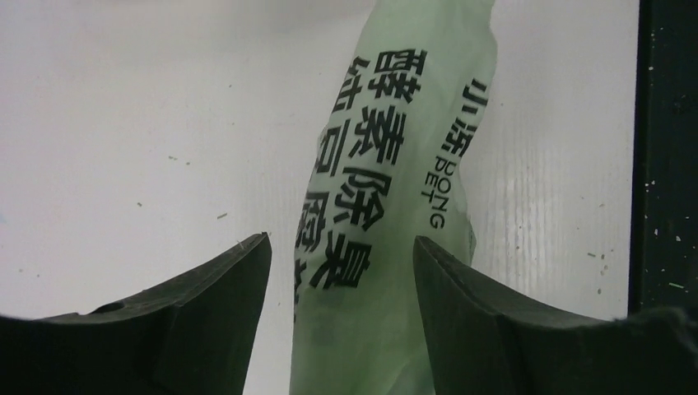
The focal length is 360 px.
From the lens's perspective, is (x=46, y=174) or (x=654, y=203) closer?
(x=654, y=203)

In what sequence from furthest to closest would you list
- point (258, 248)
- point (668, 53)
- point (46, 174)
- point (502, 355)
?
point (46, 174) → point (668, 53) → point (258, 248) → point (502, 355)

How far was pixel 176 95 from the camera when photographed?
345mm

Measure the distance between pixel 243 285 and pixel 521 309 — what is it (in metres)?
0.08

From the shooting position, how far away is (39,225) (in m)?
0.38

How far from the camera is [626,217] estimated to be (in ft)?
0.90

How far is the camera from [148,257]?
1.176ft

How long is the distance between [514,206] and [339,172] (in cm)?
19.9

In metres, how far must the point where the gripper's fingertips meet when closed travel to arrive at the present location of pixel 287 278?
0.20

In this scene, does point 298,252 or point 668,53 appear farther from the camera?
point 668,53

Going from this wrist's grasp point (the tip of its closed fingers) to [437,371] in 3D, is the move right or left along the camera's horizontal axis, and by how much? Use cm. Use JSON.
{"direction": "right", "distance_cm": 3.0}

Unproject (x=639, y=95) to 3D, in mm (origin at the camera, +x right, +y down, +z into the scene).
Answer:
(218, -81, 269)

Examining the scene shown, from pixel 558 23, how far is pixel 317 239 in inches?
10.62

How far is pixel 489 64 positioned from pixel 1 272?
53.3 cm

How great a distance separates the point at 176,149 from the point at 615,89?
0.38m

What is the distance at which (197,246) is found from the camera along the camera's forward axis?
1.138ft

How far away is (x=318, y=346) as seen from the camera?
13.8 centimetres

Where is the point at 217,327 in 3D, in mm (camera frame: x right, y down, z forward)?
(-36, 34, 95)

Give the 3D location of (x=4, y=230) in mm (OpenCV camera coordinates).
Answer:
(-388, 32, 393)

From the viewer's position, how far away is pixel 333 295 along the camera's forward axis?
0.456 feet

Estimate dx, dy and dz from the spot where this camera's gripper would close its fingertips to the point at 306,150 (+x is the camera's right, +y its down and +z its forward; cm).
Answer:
(-3.8, -6.3, 17.2)

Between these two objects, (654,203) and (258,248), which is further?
(654,203)

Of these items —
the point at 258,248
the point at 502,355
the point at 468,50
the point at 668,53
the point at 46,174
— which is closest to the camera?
the point at 502,355

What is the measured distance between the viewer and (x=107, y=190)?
36.5 centimetres

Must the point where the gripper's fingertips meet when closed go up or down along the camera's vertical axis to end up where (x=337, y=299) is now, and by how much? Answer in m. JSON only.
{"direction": "down", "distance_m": 0.022}

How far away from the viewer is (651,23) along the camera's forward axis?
0.871 ft

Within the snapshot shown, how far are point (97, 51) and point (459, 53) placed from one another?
0.38 m
